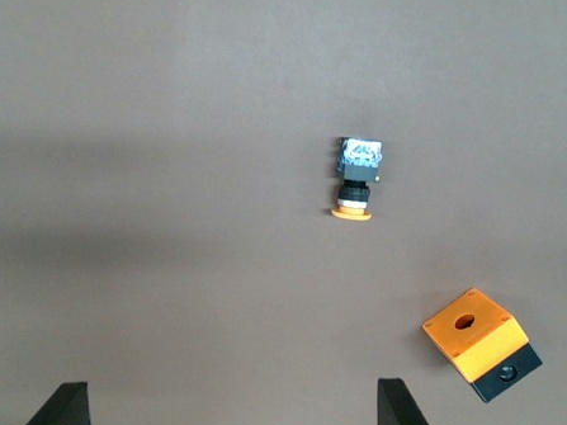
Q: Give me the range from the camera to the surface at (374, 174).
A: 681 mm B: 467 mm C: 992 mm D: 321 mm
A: B
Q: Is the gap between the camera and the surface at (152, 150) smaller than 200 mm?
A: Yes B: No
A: B
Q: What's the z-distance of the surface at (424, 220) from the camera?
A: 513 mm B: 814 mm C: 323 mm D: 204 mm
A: A
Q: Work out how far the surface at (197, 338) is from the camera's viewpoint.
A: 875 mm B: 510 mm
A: B
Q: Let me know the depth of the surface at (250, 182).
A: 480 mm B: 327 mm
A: A
